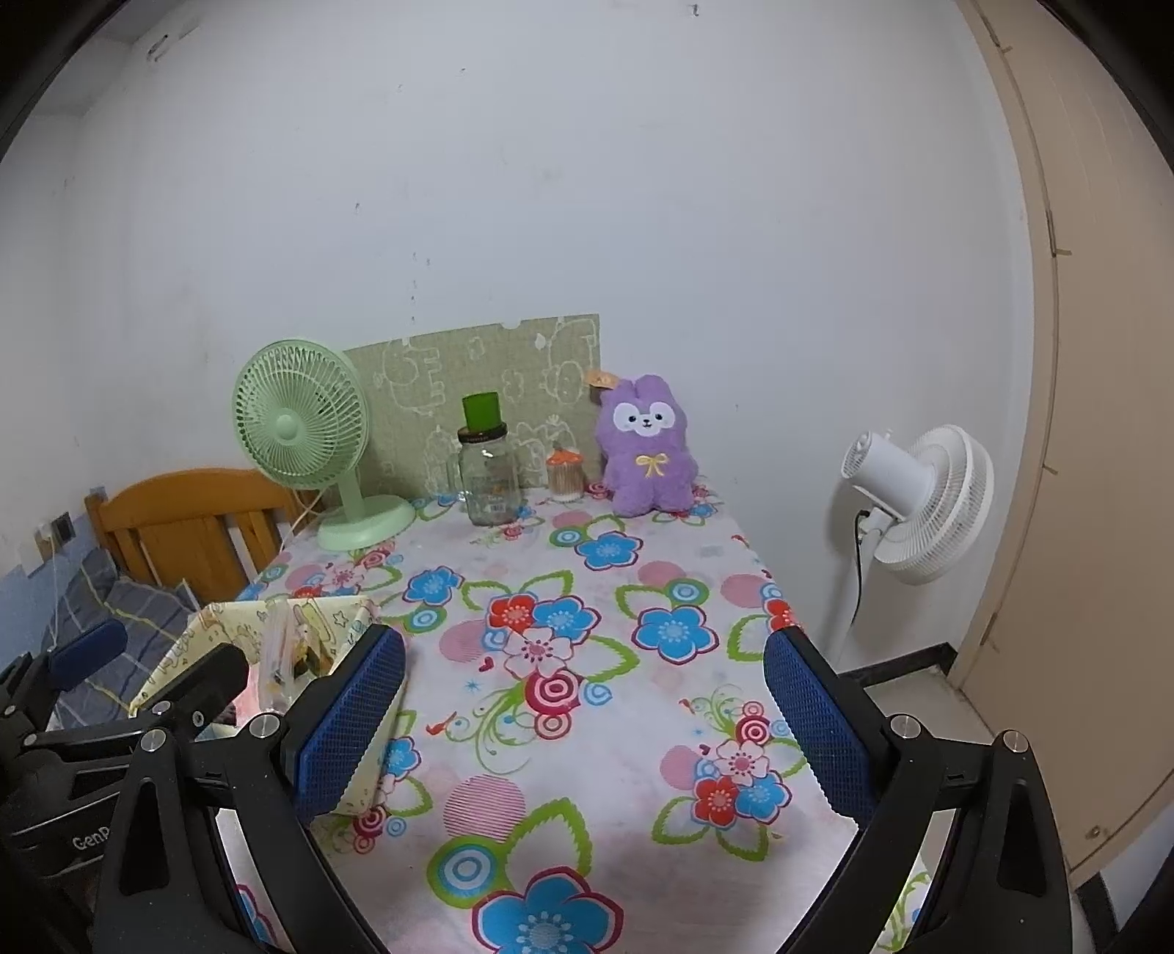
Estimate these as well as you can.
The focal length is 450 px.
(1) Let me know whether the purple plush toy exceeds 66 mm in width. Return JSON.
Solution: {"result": true}
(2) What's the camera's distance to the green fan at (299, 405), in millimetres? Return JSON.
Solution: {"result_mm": 485}
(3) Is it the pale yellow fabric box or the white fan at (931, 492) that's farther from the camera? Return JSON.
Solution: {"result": "white fan"}
